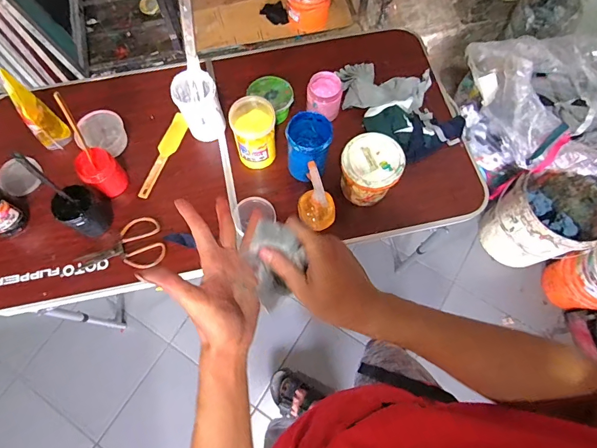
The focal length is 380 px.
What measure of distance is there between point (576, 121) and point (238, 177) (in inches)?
44.87

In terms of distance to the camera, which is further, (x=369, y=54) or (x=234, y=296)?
(x=369, y=54)

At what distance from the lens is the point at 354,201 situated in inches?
34.81

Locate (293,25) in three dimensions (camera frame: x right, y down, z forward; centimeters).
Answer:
(-2.7, -93.3, 179.3)

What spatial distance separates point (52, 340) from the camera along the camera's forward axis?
142.6cm

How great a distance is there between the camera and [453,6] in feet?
6.11

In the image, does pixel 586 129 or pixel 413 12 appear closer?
pixel 586 129

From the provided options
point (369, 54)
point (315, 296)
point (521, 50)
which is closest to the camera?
point (315, 296)

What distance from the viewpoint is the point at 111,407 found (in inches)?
54.70

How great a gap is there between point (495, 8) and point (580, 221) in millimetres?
1036

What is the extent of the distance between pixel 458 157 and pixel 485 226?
71.1 cm

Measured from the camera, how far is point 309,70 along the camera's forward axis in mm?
1039

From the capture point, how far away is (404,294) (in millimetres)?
1544

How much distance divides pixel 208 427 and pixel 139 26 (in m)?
2.04

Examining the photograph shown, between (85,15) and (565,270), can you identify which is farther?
(85,15)

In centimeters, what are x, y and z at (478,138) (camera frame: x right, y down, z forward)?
(68.1, -32.2, 146.9)

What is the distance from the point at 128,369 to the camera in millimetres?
1438

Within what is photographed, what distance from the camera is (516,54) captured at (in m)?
1.17

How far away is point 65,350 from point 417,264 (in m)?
1.40

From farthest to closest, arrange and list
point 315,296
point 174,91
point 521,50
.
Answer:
point 521,50, point 174,91, point 315,296

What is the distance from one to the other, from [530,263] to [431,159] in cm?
74.0

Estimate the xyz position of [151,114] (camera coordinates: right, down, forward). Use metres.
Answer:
(-0.386, -0.287, 0.984)

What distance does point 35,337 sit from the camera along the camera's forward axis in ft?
4.78
